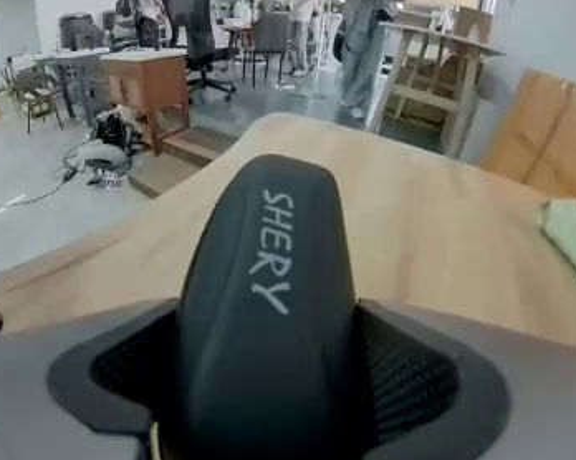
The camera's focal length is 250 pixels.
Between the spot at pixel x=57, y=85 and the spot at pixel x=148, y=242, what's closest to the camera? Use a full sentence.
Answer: Of the spot at pixel x=57, y=85 and the spot at pixel x=148, y=242, nearest the camera position is the spot at pixel x=148, y=242.
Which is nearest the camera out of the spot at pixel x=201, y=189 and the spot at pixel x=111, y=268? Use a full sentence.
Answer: When the spot at pixel x=201, y=189 and the spot at pixel x=111, y=268 are compared by distance to the camera, the closer is the spot at pixel x=111, y=268.
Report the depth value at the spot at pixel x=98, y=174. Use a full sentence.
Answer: The spot at pixel x=98, y=174 appears at a camera distance of 129 centimeters.
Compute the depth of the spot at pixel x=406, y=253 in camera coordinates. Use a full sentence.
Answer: Judging by eye, the spot at pixel x=406, y=253 is 27 centimeters from the camera.
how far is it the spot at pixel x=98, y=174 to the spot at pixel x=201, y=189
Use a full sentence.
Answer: From the spot at pixel x=98, y=174 to the spot at pixel x=201, y=189 it is 147 centimeters.
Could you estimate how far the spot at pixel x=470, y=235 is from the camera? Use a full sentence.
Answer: The camera is separated from the spot at pixel x=470, y=235 by 30 centimeters.
